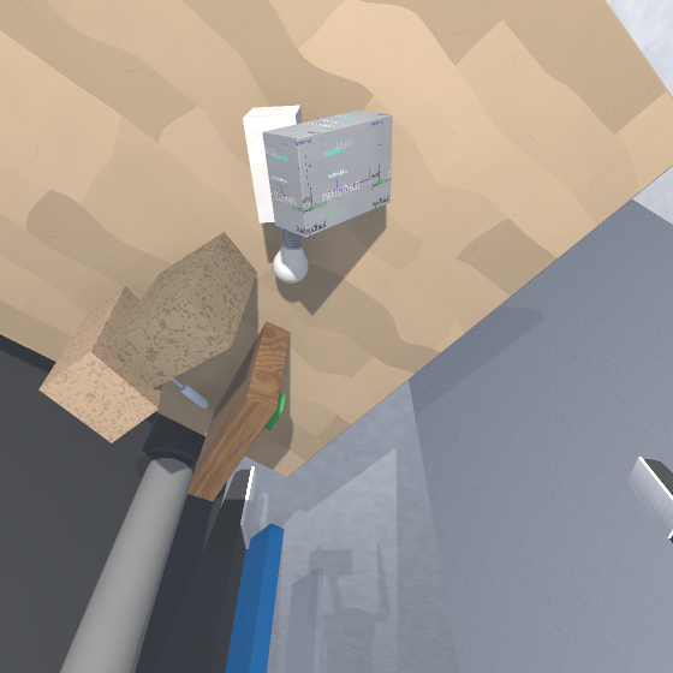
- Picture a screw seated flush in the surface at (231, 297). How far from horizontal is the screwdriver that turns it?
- around 0°
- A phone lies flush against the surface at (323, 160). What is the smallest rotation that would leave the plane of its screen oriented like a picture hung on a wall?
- around 45°
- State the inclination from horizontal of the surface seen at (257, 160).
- around 0°
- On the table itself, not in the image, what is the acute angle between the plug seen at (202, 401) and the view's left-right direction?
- around 53°
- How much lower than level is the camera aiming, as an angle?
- around 54°
